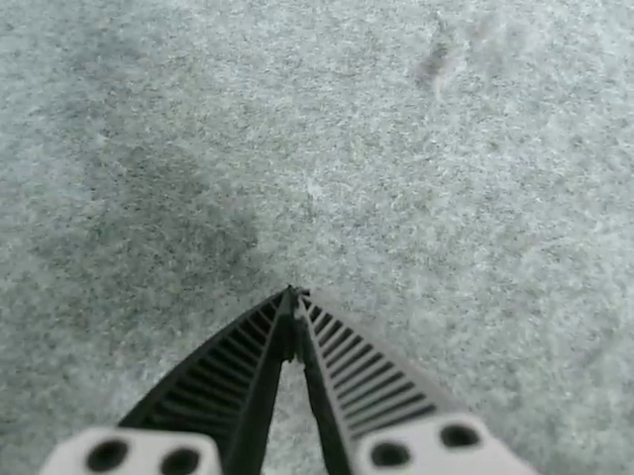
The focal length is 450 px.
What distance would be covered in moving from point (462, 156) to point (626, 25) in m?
0.14

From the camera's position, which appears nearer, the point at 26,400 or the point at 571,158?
the point at 26,400

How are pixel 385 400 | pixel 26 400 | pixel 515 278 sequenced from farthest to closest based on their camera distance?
pixel 515 278 → pixel 26 400 → pixel 385 400

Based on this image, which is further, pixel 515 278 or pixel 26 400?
pixel 515 278

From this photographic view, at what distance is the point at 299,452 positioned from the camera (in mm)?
154

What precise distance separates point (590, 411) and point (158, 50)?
23.2 centimetres

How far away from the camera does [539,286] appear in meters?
0.18

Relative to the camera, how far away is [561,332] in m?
0.18

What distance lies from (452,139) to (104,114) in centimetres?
15.1

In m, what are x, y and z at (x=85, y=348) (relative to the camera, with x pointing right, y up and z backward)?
(-0.082, -0.039, -0.158)

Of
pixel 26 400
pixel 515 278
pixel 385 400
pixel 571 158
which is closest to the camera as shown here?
pixel 385 400

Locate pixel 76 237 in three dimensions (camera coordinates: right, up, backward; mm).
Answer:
(-91, 0, -170)

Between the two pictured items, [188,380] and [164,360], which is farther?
[164,360]

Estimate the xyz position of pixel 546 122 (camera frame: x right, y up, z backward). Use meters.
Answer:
(0.107, 0.054, -0.210)

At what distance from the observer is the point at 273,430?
0.508 ft

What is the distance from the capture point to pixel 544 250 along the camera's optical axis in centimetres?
18.8

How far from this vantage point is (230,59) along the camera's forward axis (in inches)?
7.98

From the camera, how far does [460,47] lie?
0.718ft

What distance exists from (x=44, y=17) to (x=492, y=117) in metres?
0.21

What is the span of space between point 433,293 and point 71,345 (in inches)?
5.32

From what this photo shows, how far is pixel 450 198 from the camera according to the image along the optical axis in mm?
191

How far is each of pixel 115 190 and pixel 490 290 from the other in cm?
15.5

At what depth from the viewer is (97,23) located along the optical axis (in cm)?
20.2
